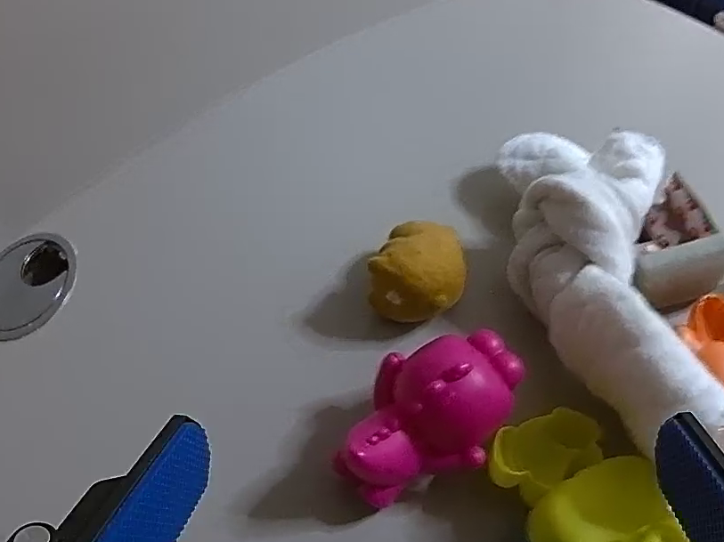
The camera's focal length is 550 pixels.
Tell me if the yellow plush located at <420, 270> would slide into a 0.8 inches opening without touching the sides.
no

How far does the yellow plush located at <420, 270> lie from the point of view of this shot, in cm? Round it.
approximately 20 centimeters

